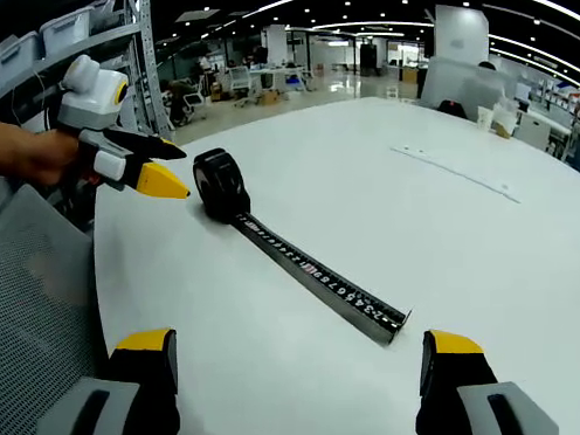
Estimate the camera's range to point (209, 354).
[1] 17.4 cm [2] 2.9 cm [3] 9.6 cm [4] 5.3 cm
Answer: 1
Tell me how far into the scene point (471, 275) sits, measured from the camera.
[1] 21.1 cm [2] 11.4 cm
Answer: 1
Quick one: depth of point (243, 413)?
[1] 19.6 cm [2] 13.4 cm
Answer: 2
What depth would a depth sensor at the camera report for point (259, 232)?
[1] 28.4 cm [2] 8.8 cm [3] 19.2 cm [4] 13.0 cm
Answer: 1
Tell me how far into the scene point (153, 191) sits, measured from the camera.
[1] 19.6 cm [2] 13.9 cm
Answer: 1
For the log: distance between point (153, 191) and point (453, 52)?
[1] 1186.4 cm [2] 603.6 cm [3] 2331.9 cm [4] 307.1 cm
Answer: 2
